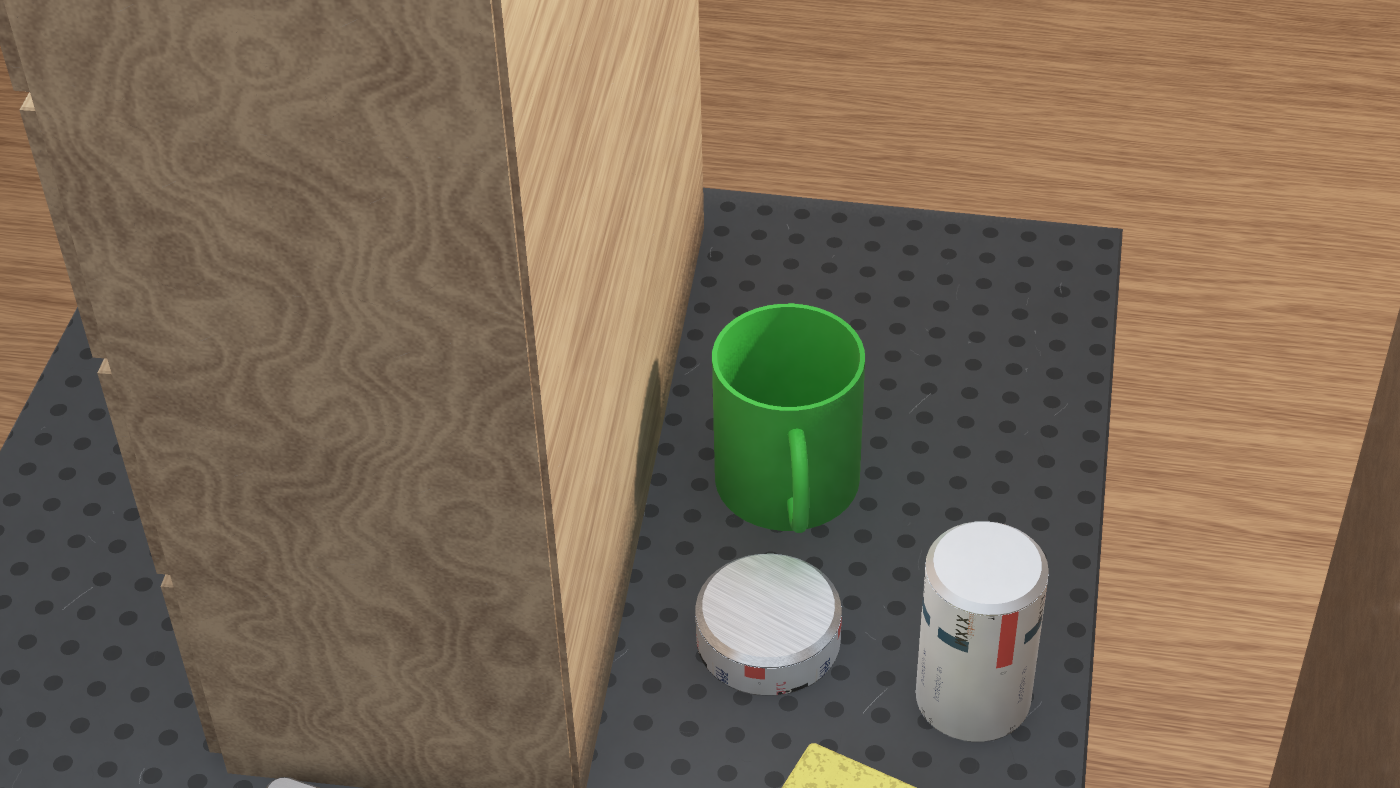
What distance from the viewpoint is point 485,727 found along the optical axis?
47.72 inches

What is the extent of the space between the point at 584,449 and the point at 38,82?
1.150 feet

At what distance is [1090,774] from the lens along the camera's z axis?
2.105m

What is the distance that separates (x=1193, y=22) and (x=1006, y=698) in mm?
1849

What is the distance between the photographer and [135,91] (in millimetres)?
927

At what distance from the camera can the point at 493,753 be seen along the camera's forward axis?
1228 millimetres

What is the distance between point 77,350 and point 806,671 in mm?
564

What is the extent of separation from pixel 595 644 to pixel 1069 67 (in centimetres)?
177.6

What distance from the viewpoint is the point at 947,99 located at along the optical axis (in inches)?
110.98

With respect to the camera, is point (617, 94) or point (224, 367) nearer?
point (224, 367)

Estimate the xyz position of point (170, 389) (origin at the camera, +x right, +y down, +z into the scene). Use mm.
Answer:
(-247, -2, 1054)

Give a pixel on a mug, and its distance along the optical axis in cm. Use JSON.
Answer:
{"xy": [788, 445], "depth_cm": 134.3}

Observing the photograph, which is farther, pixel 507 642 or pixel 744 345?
pixel 744 345

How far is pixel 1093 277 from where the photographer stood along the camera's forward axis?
1555 mm

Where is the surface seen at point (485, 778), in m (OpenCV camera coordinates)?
(-0.118, 0.212, 1.247)

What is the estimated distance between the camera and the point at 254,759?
1.265 m

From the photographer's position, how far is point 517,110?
92.1cm

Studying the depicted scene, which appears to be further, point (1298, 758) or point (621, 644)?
point (1298, 758)
